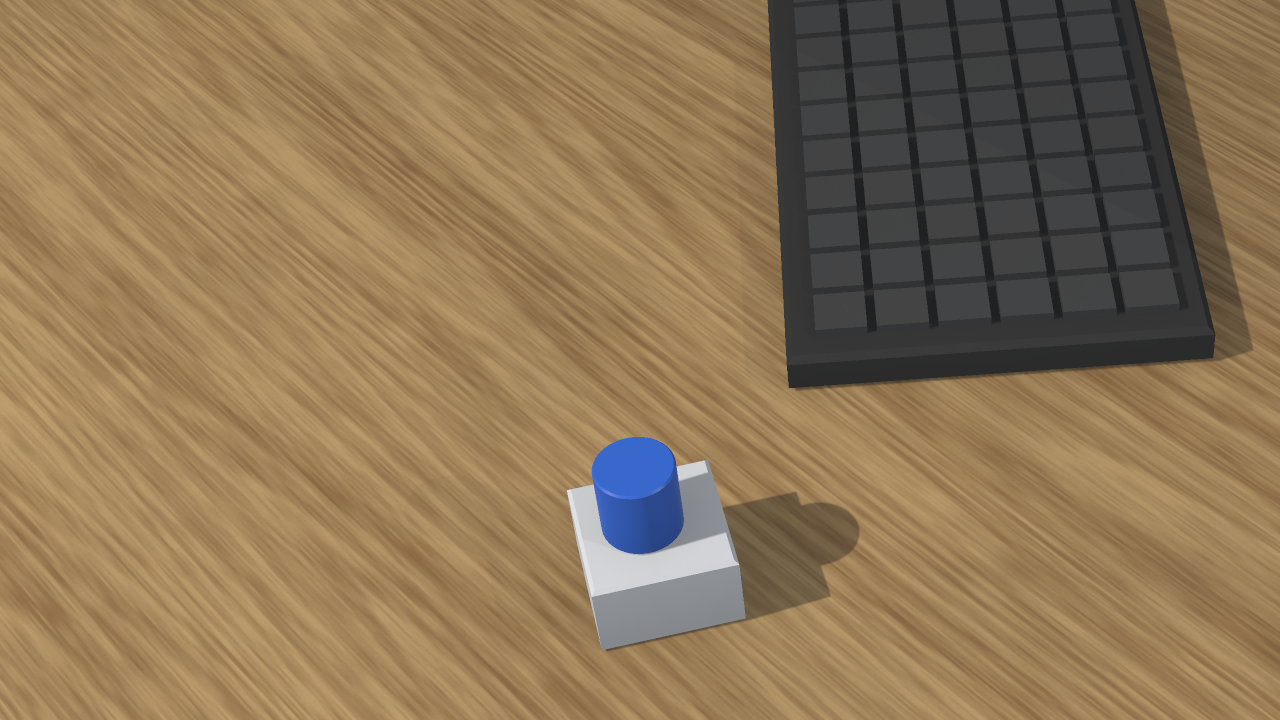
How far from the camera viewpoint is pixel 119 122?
2.849 feet

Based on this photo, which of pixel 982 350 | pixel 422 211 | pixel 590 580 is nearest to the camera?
pixel 590 580

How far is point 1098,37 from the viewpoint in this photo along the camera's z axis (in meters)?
0.814

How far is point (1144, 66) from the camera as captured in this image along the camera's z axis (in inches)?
31.67

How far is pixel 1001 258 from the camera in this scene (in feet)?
2.425

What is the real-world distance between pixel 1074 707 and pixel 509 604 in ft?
0.538

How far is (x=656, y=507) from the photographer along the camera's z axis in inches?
25.35

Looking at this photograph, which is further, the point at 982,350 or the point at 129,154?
the point at 129,154

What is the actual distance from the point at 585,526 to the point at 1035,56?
0.849 ft

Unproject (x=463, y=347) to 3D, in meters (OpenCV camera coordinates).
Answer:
(-0.057, -0.004, 0.762)

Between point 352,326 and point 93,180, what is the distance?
0.135 m

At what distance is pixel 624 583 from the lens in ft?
2.129

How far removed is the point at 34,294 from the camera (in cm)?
80.4

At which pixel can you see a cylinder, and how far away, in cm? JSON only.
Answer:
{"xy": [638, 495], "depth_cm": 63.9}

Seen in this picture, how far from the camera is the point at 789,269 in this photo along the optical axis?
75.1 centimetres

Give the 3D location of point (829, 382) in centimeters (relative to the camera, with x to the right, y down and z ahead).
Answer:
(5.9, 0.7, 72.8)

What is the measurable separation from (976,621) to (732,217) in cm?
19.2

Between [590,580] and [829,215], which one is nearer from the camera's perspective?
[590,580]
